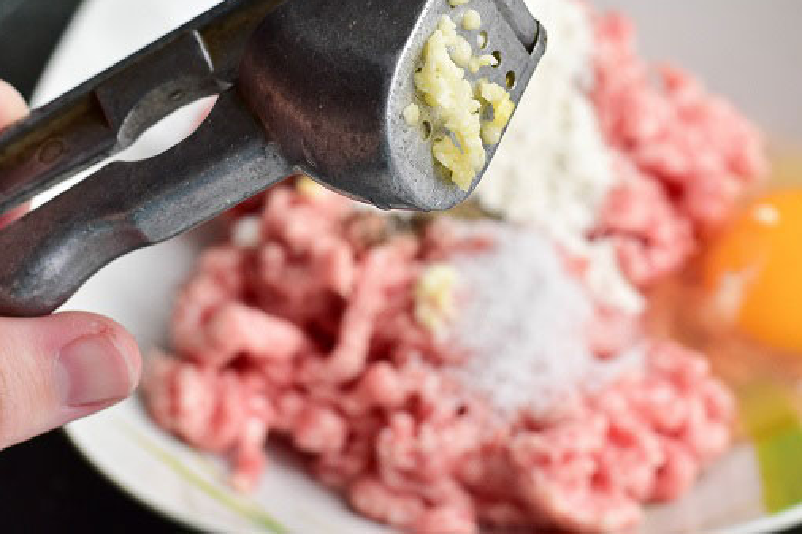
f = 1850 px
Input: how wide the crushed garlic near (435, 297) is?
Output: 0.8 cm
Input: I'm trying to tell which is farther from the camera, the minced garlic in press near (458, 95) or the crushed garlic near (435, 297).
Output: the crushed garlic
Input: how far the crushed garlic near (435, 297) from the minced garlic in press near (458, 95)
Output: 10.1 cm
